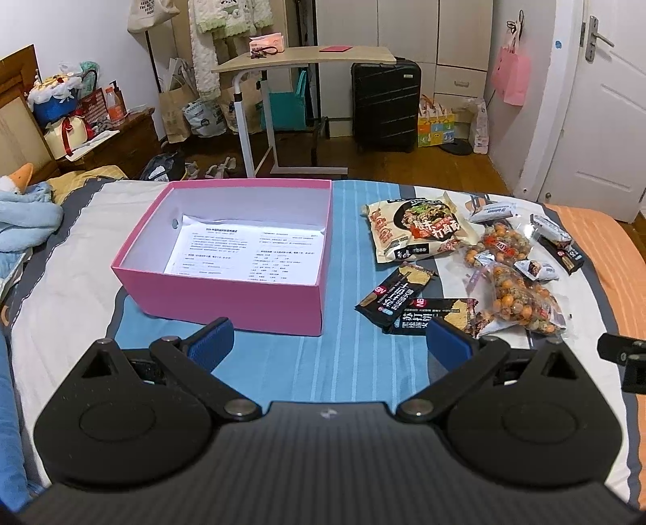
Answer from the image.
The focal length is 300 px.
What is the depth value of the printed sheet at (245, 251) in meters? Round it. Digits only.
0.5
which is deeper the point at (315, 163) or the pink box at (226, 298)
point at (315, 163)
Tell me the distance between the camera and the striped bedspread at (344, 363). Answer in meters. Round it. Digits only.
0.4
